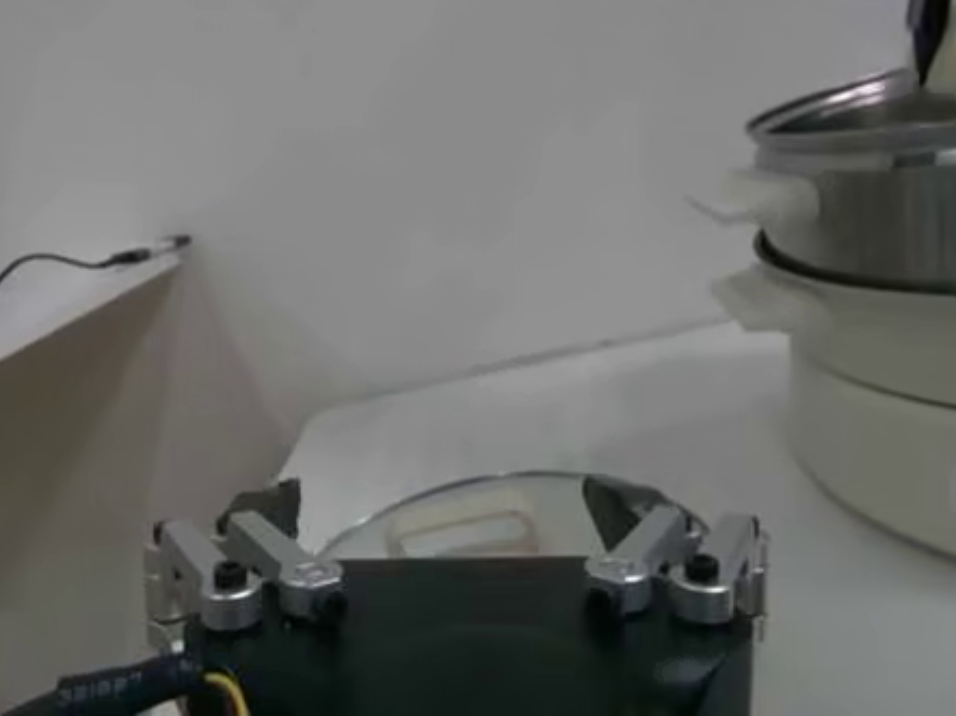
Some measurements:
**Question:** Checking: how far is the handle at (768, 200) from my camera right now?
**Answer:** 0.357 metres

**Question:** What is the longest dimension of the handle at (768, 200)?
**Answer:** 0.063 metres

